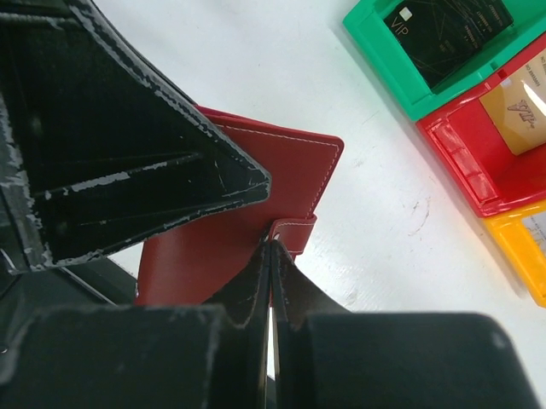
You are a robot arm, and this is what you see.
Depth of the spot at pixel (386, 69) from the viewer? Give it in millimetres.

311 millimetres

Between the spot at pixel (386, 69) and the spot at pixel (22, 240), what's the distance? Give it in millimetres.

316 millimetres

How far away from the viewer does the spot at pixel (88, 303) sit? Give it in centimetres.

30.8 centimetres

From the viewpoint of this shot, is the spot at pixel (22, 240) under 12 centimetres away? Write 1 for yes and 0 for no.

1

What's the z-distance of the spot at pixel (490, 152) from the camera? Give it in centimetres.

36.0 centimetres

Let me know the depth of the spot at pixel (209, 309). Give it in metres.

0.034 metres

